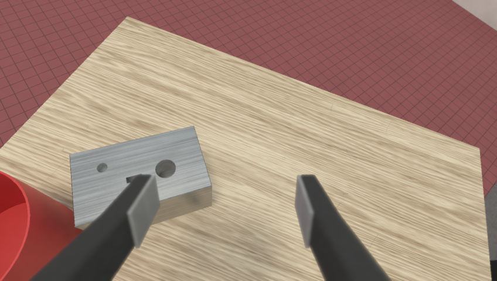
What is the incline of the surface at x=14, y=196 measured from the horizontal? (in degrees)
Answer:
87°
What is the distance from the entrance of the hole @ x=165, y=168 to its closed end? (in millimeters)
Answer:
18 millimeters
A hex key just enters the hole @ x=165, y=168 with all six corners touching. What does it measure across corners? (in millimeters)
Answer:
14 millimeters
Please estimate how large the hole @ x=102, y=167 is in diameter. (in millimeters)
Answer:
7 millimeters
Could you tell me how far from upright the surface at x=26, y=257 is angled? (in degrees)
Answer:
1°
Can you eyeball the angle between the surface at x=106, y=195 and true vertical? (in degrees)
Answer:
90°
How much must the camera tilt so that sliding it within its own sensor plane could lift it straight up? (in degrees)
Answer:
62°
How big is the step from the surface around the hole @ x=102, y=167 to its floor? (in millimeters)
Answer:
4 millimeters
